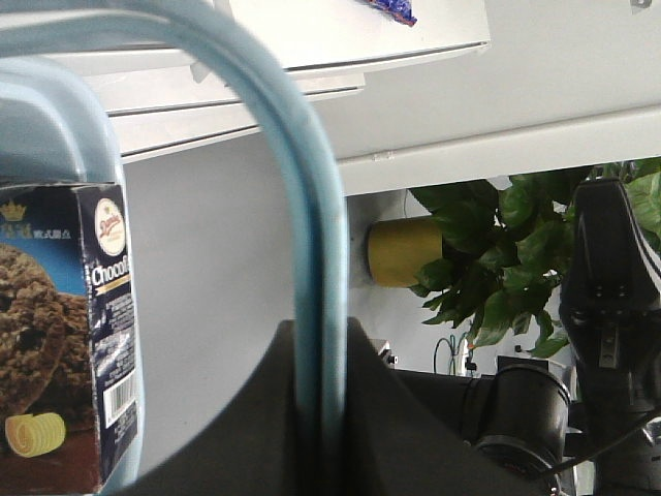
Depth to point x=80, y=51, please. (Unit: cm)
It's 22.5 cm away.
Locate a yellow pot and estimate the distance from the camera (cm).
x=406, y=250, 151.7 cm
